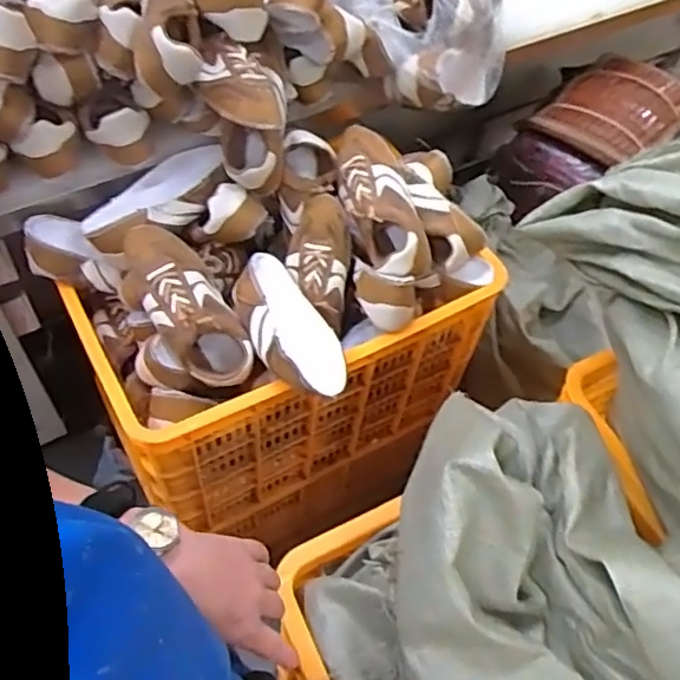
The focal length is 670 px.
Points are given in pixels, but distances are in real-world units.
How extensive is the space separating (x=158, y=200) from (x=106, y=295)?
0.17m

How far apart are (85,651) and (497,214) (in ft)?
3.61

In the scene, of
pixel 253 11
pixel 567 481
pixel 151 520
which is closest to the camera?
pixel 151 520

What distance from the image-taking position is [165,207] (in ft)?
3.06

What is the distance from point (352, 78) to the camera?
3.472 ft

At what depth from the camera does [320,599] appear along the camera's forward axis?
0.66 m

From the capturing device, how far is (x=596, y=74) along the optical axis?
4.729 feet

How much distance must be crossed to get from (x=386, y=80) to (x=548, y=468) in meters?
0.66

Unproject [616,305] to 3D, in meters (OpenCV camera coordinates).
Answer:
(0.293, -0.037, 0.708)

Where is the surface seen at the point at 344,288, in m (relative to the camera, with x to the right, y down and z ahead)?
(0.006, -0.076, 0.988)

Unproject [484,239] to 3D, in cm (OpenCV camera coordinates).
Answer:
(21.7, -15.1, 100.1)

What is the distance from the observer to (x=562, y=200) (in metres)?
0.73

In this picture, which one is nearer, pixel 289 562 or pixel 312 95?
pixel 289 562

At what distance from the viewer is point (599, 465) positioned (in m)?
0.68

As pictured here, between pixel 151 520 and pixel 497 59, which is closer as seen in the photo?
pixel 151 520

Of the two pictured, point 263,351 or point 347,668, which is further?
point 263,351

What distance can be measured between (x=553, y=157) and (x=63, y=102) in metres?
0.95

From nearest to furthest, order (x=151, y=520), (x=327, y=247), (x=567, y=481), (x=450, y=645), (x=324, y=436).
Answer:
(x=151, y=520) → (x=450, y=645) → (x=567, y=481) → (x=327, y=247) → (x=324, y=436)

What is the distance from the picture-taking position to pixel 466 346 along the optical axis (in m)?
1.14

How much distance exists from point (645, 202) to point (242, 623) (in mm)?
545

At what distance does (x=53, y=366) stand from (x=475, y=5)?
3.423 ft

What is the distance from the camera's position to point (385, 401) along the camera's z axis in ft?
3.72

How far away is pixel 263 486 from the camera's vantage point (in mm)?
1126
